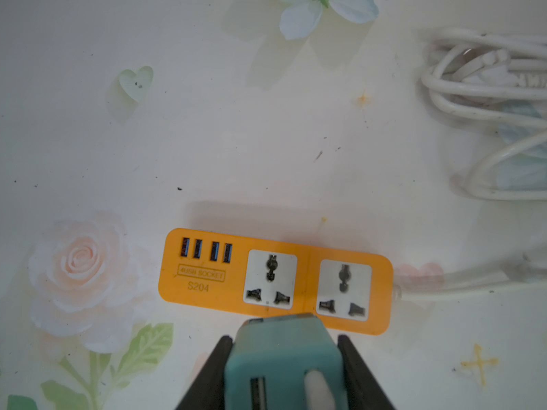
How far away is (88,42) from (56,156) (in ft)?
0.357

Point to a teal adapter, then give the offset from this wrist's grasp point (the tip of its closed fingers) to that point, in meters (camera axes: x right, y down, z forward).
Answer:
[282,354], offset (-0.002, -0.009, -0.020)

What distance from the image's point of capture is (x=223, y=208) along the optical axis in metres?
0.198

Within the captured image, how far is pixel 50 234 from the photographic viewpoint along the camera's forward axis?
214 mm

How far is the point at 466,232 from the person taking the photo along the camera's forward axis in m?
0.171

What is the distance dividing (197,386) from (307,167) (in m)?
0.158

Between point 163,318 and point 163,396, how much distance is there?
0.055m

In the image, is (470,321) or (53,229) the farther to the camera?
(53,229)

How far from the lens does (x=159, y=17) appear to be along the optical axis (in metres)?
0.233

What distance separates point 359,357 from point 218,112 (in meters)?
0.200

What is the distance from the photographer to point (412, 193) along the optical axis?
0.592 ft

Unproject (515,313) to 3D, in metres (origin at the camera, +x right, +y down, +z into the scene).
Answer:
(0.182, 0.076, 0.159)

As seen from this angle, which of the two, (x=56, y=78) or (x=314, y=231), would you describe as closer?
(x=314, y=231)

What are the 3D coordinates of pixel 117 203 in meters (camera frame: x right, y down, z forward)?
(-0.137, -0.001, 0.211)

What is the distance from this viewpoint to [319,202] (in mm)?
189

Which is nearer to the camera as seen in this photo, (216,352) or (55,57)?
(216,352)

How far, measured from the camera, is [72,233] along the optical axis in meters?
0.212

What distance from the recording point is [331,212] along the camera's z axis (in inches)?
7.34
